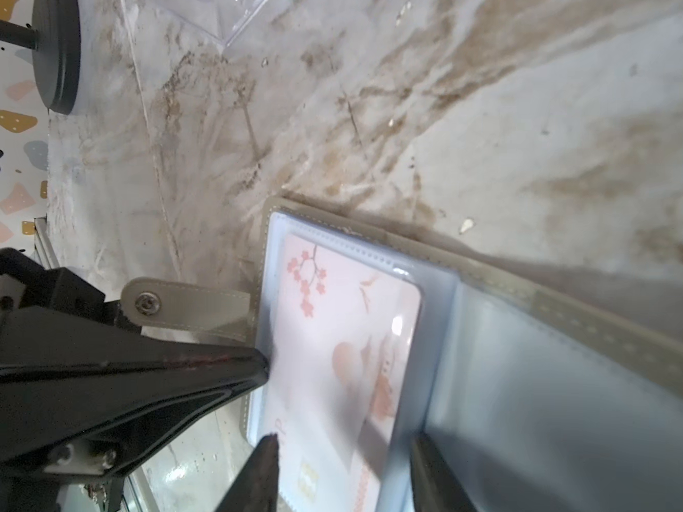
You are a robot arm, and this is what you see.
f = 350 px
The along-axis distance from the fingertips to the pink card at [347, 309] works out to 2.1 centimetres.
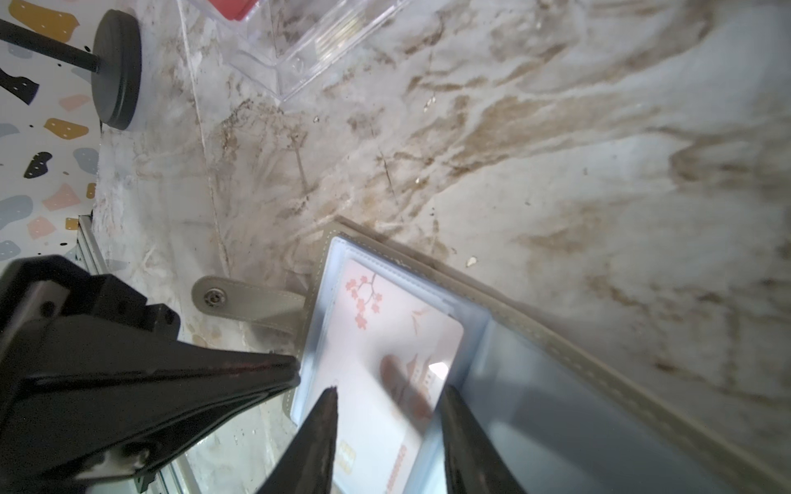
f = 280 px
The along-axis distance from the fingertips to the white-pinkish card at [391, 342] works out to 1.7 centimetres.
